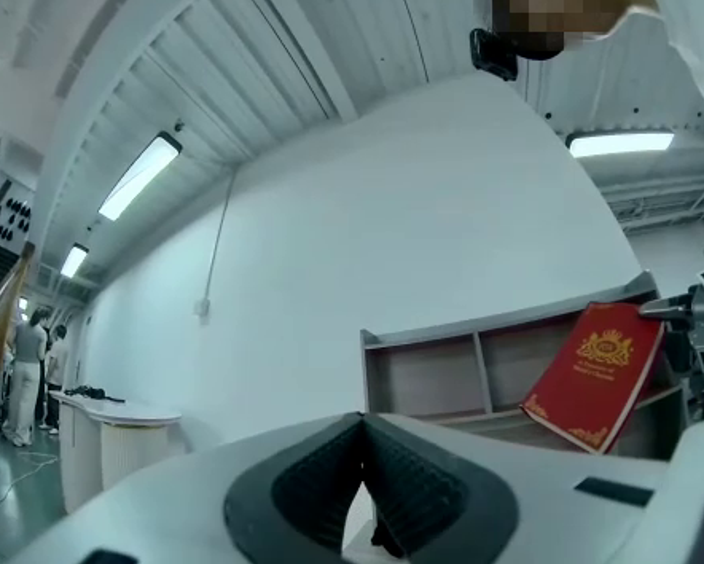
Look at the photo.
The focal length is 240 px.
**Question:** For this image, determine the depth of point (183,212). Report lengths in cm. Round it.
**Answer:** Close to 208 centimeters.

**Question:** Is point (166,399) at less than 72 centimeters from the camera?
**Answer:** Nope.

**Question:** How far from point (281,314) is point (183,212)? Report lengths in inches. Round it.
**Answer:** Close to 75 inches.

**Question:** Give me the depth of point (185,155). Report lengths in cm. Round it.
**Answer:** Approximately 172 centimeters.

